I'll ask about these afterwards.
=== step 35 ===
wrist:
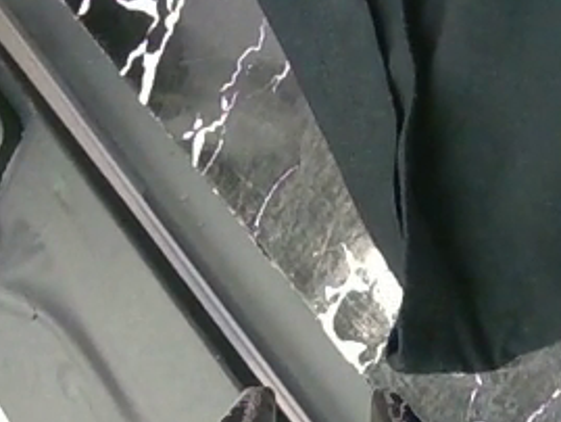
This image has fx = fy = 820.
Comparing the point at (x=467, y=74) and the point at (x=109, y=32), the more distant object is the point at (x=109, y=32).
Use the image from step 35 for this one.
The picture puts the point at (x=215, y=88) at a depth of 11.3 in.
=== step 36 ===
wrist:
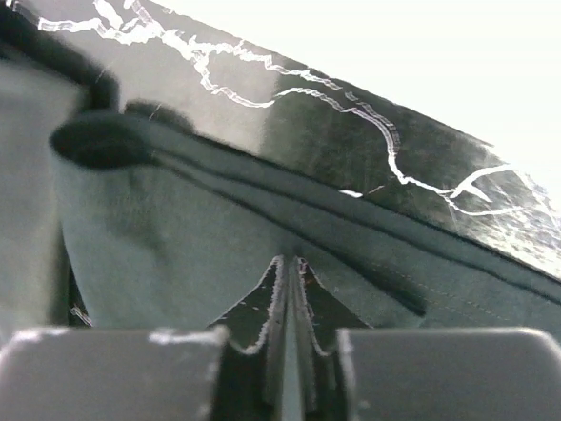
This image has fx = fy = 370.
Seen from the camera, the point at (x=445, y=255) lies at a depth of 5.0 in.
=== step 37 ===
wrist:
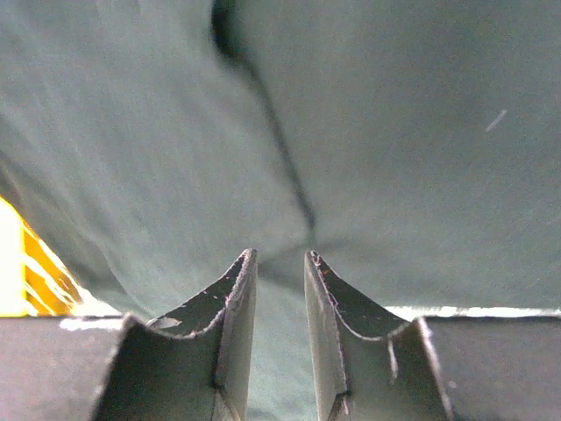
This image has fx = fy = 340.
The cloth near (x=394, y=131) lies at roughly 6.4 in from the camera.
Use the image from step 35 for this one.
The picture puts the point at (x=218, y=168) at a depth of 11.4 in.
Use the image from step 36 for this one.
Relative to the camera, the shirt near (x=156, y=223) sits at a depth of 6.5 in.
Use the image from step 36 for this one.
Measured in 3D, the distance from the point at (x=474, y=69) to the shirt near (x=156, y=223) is 5.3 in.
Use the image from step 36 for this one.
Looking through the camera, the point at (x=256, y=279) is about 6.2 in away.
